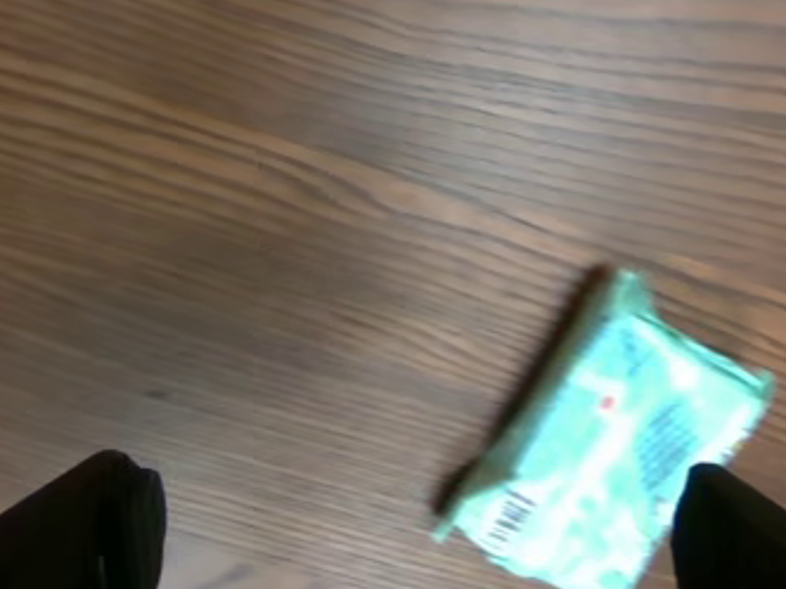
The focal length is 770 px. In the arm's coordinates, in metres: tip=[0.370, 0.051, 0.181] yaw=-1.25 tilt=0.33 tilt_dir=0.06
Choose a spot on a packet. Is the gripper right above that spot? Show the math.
Packet: pixel (645, 405)
Spot straight below the gripper: (360, 247)
Gap right in the picture: about 0.100 m
Gap up in the picture: about -0.052 m
Picture right, in the arm's axes = (cos(yaw), sin(yaw)) = (cos(-1.25), sin(-1.25)) = (0.315, -0.949)
Picture up, in the arm's axes = (-sin(yaw), cos(yaw)) = (0.949, 0.315)
Move = gap right * picture right + gap up * picture up = 0.100 * (0.315, -0.949) + (-0.052) * (0.949, 0.315) = (-0.018, -0.111) m
Target = tip + move = (0.370, 0.051) + (-0.018, -0.111) = (0.352, -0.060) m
Distance to move = sqrt((-0.018)^2 + (-0.111)^2) = 0.112 m
Lined up (within 0.02 m)? 0.112 >= 0.02, so no
